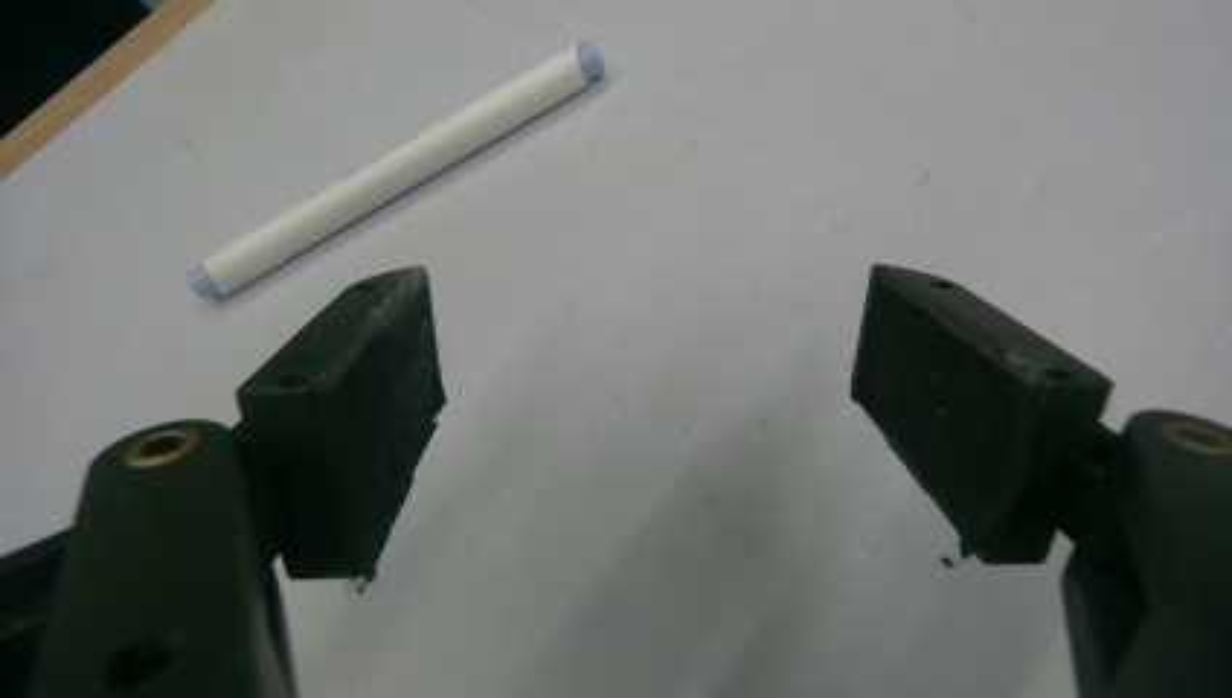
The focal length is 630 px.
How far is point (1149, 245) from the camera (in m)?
0.13
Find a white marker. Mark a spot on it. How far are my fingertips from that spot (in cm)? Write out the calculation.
Where the fingertips would meet: at (644, 322), depth ≈ 10.8 cm
White marker: at (260, 254), depth ≈ 19.6 cm
Forward = object depth - fingertip depth = 19.6 - 10.8 = 8.8 cm
Right of the fingertips ≈ -11.6 cm
Down from the fingertips ≈ -2.5 cm
Total distance = √(forward² + right² + down²) = √(8.8² + (-11.6)² + (-2.5)²) = 14.8 cm
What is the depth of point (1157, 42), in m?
0.16
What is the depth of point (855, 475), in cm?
12.9
